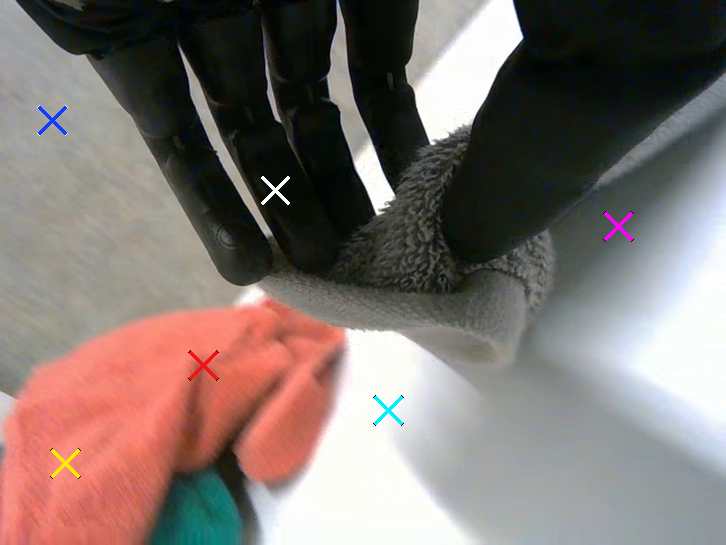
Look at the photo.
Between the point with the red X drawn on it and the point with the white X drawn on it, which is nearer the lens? The point with the white X drawn on it.
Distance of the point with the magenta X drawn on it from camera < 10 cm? No.
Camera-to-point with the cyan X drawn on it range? Approx. 27.2 cm.
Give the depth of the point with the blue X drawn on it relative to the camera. Approx. 56.1 cm.
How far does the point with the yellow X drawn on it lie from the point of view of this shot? Approx. 27.0 cm.
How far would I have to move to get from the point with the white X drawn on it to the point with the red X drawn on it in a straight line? Approx. 20.1 cm.
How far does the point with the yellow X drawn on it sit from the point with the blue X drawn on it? Approx. 47.7 cm.
